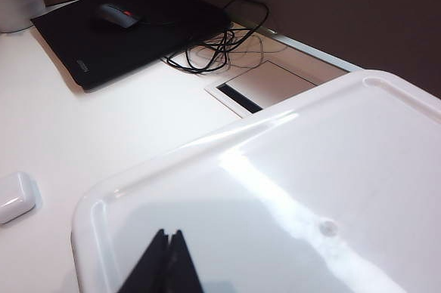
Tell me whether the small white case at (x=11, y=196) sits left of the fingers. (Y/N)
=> Y
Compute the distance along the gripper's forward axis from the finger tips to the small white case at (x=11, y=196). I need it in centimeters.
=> 19 centimeters.
